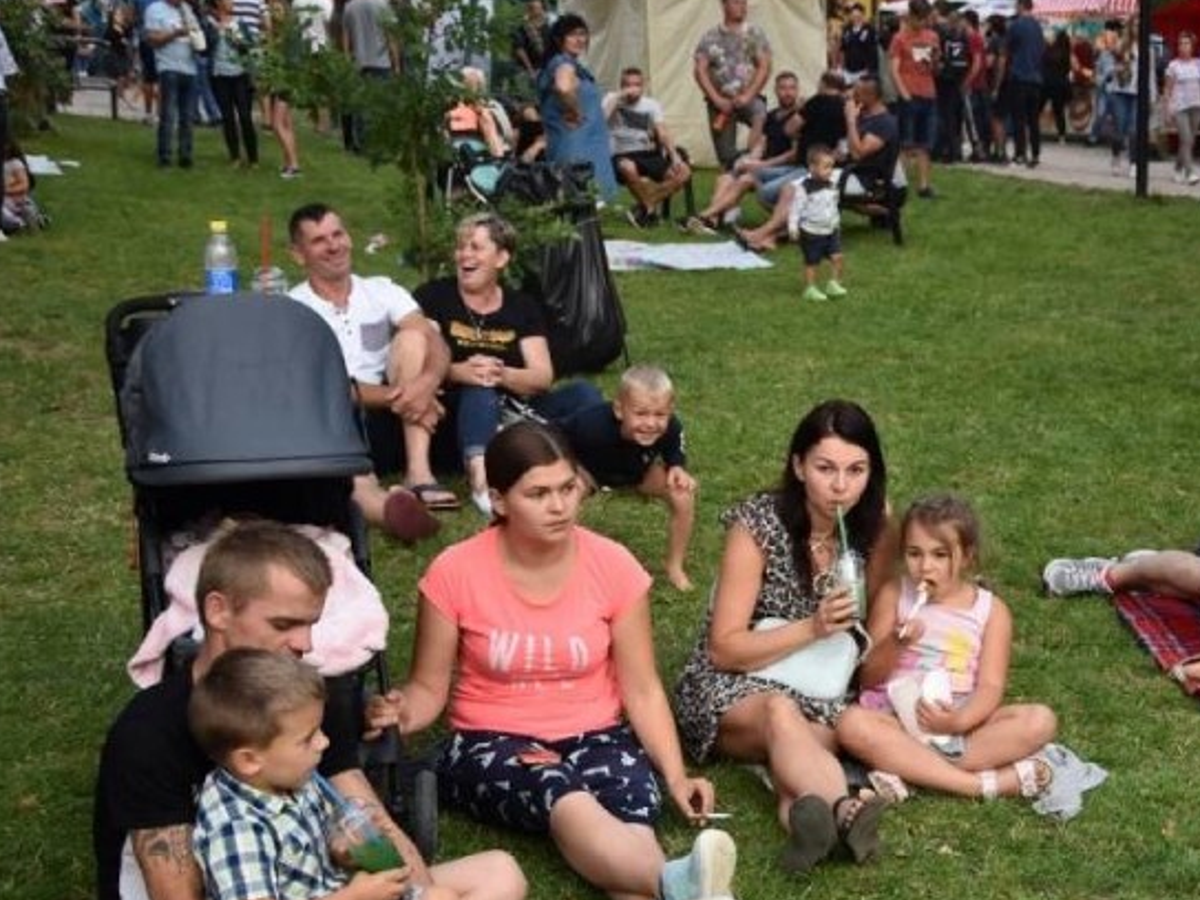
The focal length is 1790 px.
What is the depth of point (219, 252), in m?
5.393
